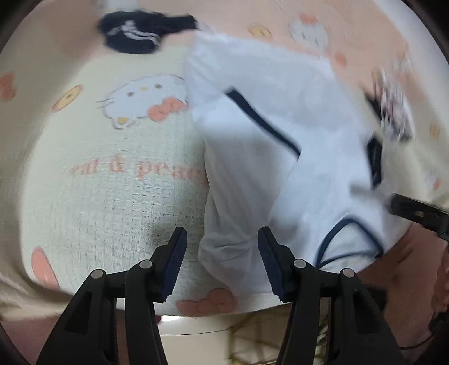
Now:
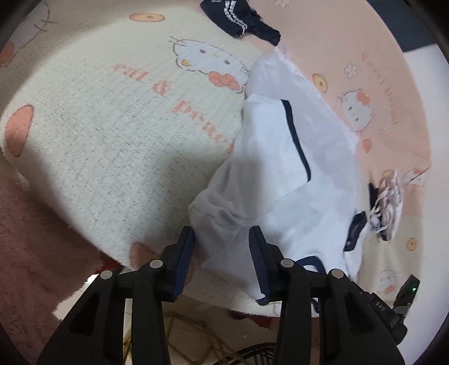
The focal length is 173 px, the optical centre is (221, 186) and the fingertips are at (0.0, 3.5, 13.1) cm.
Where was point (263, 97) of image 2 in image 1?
[206, 106]
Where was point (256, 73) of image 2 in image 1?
[190, 75]
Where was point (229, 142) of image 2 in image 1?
[202, 171]
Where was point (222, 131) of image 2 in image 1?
[190, 164]
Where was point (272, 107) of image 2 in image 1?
[221, 110]
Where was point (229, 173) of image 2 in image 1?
[216, 208]
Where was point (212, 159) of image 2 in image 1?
[196, 199]
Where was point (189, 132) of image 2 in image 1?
[163, 188]
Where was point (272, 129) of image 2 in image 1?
[234, 132]
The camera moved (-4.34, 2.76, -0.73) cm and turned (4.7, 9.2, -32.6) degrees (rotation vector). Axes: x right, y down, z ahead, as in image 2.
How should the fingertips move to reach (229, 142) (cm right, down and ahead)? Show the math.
In image 1: (202, 171)
Lens distortion: small
Without the rotation = (202, 171) rotated by (-4.7, -9.2, 32.6) degrees = (182, 168)
Parallax in x = 182 - 229 = -47 px
Pixels from centre = 182 - 221 = -39 px
Depth = (focal length * move right - pixels from centre * move ahead) / parallax = (173 * (-4.34) - (-39) * (-0.73)) / (-47) = (-750.82 - 28.47) / (-47) = -779.29 / (-47) = 16.6 cm
Right of the camera = (x - centre x) * depth / focal length = (229 - 221) * 16.6 / 173 = 0.8 cm
Down from the camera = (y - centre y) * depth / focal length = (142 - 186) * 16.6 / 173 = -4.2 cm
Offset = (right, down, depth) - fingertips = (0.8, -4.2, 16.6) - (0.0, 3.5, 13.1) = (0.8, -7.7, 3.5) cm
Would the fingertips close on that exact spot? no
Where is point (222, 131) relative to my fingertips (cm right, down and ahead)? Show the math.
In image 1: (190, 164)
Lens distortion: small
Without the rotation = (190, 164) rotated by (-4.7, -9.2, 32.6) degrees = (176, 156)
Parallax in x = 176 - 222 = -46 px
Pixels from centre = 176 - 221 = -45 px
Depth = (focal length * move right - pixels from centre * move ahead) / parallax = (173 * (-4.34) - (-45) * (-0.73)) / (-46) = (-750.82 - 32.85) / (-46) = -783.67 / (-46) = 17.0 cm
Right of the camera: about 0.1 cm
Down from the camera: about -5.6 cm
Offset = (right, down, depth) - fingertips = (0.1, -5.6, 17.0) - (0.0, 3.5, 13.1) = (0.1, -9.1, 3.9) cm
Would the fingertips close on that exact spot? no
